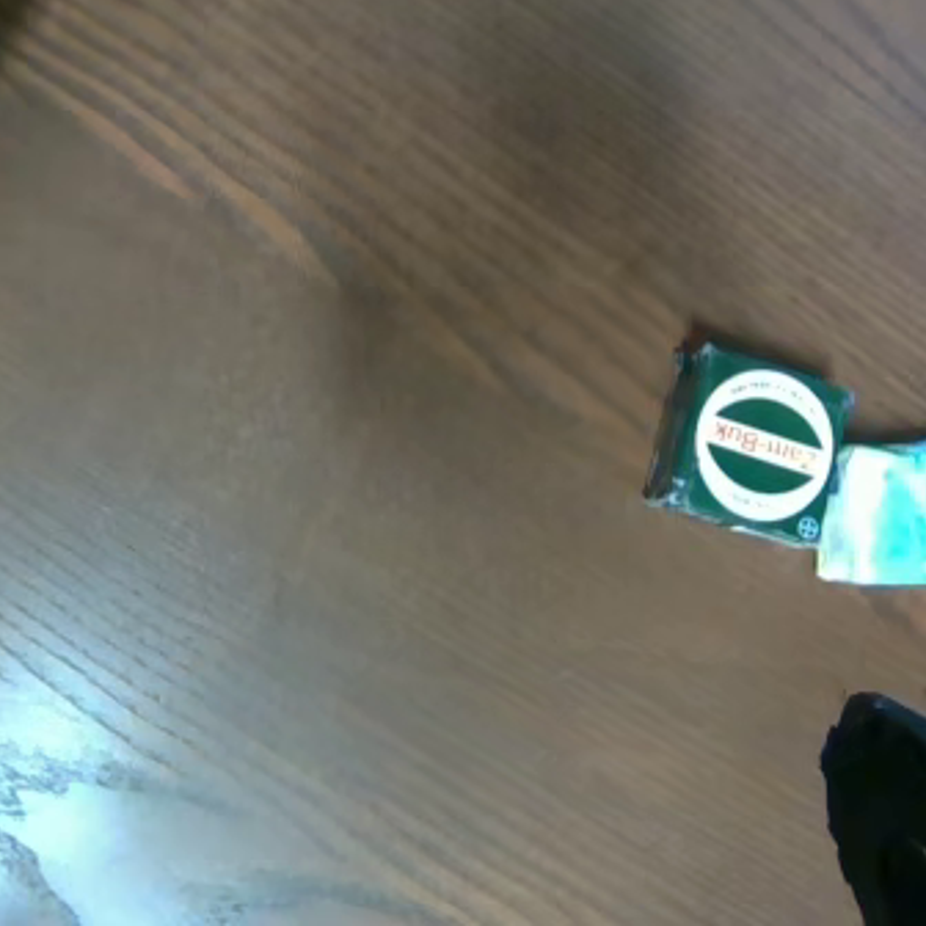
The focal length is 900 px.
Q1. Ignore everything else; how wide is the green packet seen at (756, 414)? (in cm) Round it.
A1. 6

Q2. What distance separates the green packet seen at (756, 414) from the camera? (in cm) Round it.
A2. 33

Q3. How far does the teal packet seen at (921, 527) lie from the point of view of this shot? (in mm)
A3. 332

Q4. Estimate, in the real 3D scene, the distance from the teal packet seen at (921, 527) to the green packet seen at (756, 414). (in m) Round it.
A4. 0.08

